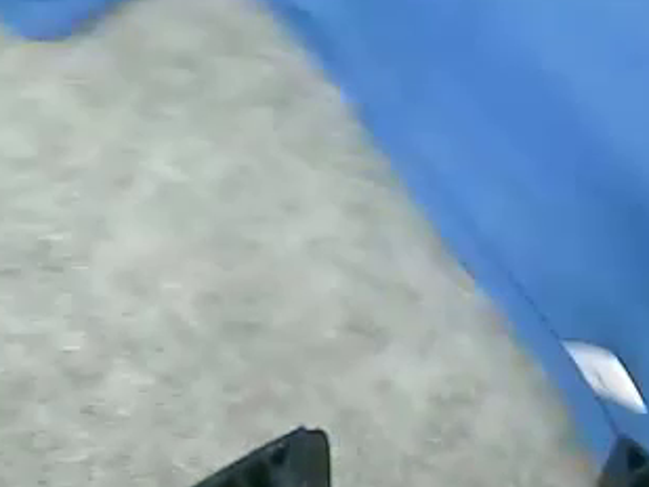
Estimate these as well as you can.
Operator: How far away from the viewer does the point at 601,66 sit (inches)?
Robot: 8.5 in
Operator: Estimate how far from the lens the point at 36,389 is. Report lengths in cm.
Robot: 24.4 cm
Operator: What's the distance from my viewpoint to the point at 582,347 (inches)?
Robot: 9.4 in
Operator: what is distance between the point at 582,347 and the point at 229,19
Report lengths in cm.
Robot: 11.7 cm
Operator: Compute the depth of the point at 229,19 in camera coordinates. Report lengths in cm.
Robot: 21.7 cm
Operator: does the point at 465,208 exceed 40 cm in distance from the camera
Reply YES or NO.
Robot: NO
